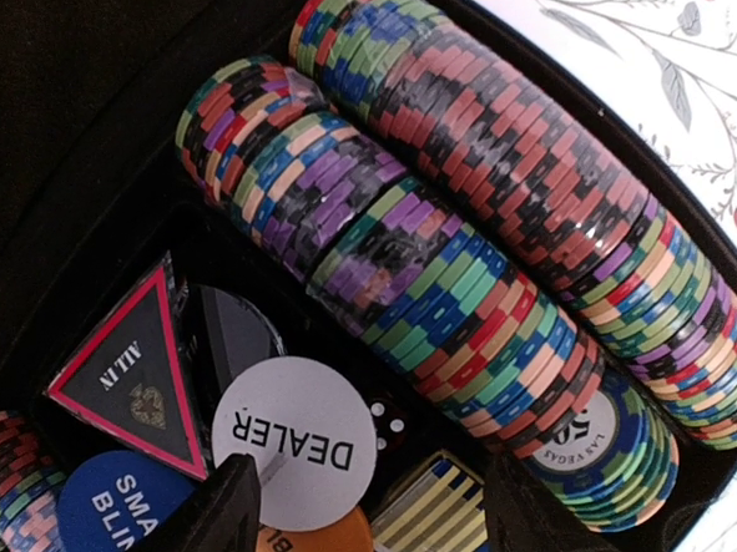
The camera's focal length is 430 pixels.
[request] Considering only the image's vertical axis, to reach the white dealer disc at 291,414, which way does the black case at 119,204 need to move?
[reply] down
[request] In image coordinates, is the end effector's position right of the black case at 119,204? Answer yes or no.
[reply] yes
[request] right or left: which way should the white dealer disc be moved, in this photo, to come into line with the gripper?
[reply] right
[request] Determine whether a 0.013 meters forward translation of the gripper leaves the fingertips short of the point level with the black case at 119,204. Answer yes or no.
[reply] yes
